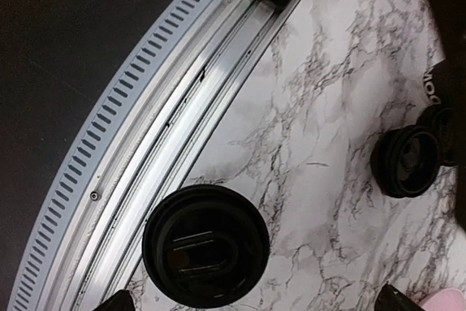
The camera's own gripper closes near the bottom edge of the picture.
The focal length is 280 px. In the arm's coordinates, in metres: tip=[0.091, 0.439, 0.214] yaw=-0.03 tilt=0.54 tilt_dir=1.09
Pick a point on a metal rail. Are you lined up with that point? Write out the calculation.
Metal rail: at (162, 137)
Going straight down, the gripper lands at: (221, 252)
Gap right in the image ≈ -0.045 m
Gap up in the image ≈ 0.091 m
Image right, in the arm's axes = (cos(yaw), sin(yaw)) = (cos(-0.03), sin(-0.03)) = (1.000, -0.030)
Image up, in the arm's axes = (-sin(yaw), cos(yaw)) = (0.030, 1.000)
Move = gap right × image right + gap up × image up = -0.045 × (1.000, -0.030) + 0.091 × (0.030, 1.000) = (-0.042, 0.092) m
New position = tip + move = (0.091, 0.439) + (-0.042, 0.092) = (0.049, 0.531) m
Distance to move = √((-0.042)² + 0.092²) = 0.101 m
Lined up (within 0.02 m)? 0.101 ≥ 0.02, so no
